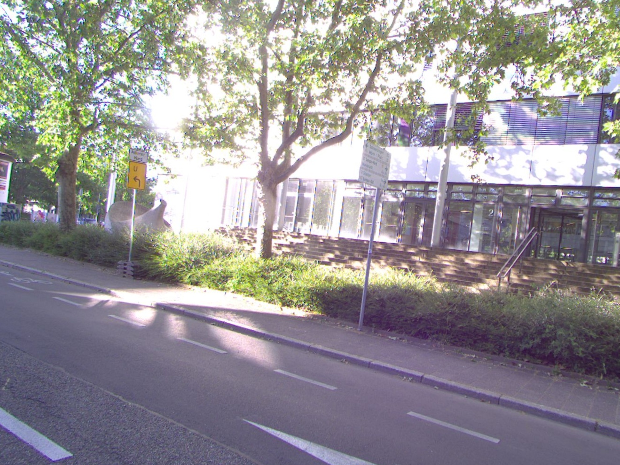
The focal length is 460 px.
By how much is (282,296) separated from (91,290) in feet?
15.1

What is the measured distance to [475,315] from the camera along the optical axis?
26.8ft

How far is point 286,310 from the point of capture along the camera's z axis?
1055 centimetres

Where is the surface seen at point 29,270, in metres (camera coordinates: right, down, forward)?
(-7.65, 1.02, 13.72)

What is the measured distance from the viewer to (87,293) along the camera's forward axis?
1101cm

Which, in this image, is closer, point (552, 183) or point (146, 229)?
point (146, 229)

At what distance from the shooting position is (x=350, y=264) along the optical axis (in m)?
17.7

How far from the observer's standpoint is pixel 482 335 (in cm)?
794

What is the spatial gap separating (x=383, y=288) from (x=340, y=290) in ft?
3.19

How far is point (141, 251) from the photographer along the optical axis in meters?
14.3

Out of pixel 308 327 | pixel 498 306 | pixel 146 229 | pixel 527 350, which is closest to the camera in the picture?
pixel 527 350

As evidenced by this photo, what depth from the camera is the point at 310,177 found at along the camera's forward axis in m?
27.2

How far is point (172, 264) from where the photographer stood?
12951mm

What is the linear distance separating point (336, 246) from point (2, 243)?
13.3 m

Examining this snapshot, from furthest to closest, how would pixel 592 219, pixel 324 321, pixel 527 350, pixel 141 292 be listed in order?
pixel 592 219 → pixel 141 292 → pixel 324 321 → pixel 527 350

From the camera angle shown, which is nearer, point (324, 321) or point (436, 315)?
point (436, 315)

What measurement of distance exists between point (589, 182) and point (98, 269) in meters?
18.5

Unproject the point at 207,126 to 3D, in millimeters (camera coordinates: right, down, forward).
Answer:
(-2475, -2503, 11986)

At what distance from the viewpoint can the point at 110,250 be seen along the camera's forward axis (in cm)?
1487

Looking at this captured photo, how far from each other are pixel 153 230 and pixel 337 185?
12.8m

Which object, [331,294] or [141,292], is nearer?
[331,294]

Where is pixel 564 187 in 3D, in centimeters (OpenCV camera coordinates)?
(1089, -188, 1885)

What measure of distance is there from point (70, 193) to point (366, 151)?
45.1ft
